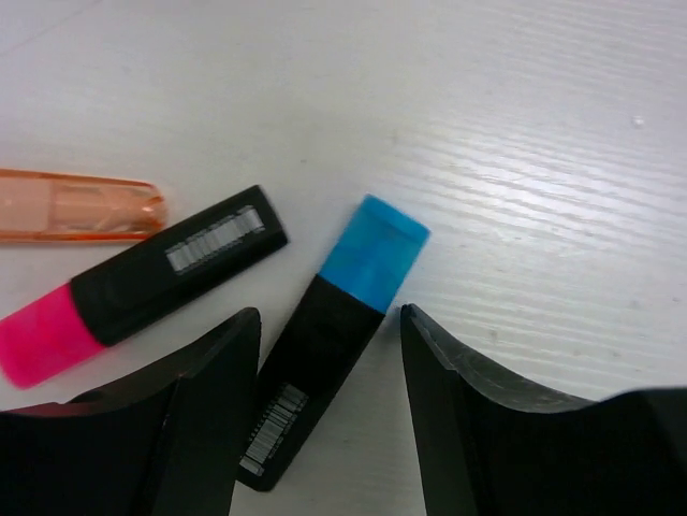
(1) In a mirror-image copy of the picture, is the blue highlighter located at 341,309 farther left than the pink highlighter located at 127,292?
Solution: Yes
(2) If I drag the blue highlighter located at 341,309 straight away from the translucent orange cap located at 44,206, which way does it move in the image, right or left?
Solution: Right
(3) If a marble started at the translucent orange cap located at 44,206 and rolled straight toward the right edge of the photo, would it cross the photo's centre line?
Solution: Yes
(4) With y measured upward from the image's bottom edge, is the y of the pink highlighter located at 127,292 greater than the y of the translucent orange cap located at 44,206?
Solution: No
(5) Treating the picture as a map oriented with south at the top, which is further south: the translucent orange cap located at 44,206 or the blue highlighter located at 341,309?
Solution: The translucent orange cap
